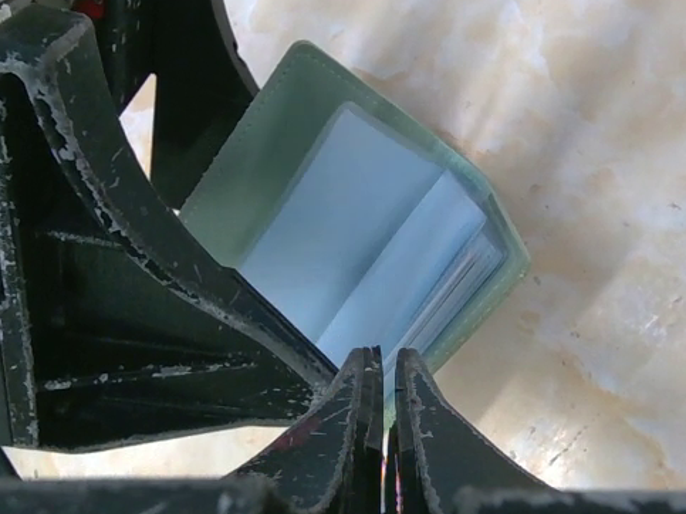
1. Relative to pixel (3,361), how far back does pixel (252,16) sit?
Roughly 6.4 inches.
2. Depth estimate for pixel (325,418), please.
Roughly 3.9 inches.
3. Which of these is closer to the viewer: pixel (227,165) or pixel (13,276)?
Pixel (13,276).
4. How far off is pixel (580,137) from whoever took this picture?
Roughly 7.9 inches.
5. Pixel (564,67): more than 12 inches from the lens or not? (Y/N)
N.
